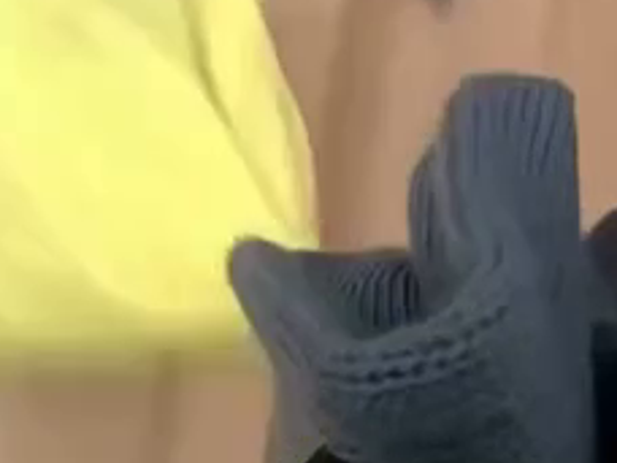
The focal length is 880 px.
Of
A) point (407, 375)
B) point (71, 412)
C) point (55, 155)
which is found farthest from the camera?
point (71, 412)

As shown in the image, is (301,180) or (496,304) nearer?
(496,304)

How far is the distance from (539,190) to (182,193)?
222 mm

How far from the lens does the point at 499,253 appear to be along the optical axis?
72mm

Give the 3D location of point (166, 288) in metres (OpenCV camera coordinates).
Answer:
(-0.045, 0.018, 0.293)

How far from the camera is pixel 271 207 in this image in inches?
11.62

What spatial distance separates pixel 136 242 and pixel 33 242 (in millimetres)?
32

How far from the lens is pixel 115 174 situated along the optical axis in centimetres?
29.1

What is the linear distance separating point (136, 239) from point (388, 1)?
0.170 metres

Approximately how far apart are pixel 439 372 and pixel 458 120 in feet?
0.091

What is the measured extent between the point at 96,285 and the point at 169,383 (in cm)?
7.3

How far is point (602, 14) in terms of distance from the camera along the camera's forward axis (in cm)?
40.3

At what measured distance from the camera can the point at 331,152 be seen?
37.4cm

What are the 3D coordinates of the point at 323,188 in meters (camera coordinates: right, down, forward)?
(0.007, -0.019, 0.372)

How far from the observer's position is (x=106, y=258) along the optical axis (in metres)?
0.292

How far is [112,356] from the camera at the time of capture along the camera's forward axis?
1.150ft

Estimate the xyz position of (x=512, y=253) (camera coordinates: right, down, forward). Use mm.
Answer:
(17, 2, 72)

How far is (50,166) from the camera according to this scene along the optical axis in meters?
0.289

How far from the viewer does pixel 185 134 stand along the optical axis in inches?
11.53

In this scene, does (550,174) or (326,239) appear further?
(326,239)

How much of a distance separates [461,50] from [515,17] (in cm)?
3.2

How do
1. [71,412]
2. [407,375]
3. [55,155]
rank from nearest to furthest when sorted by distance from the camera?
[407,375]
[55,155]
[71,412]

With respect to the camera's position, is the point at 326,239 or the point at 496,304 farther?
the point at 326,239
